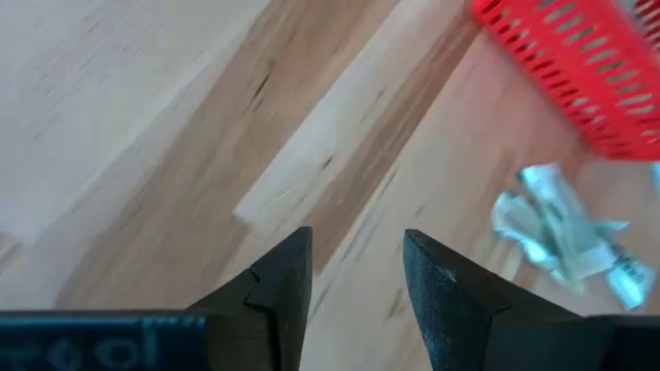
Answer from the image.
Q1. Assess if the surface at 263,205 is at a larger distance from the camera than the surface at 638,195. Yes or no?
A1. no

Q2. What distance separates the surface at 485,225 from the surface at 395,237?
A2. ~52 mm

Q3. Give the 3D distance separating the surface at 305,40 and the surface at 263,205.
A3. ~77 mm

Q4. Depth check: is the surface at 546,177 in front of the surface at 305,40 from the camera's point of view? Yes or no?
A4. no

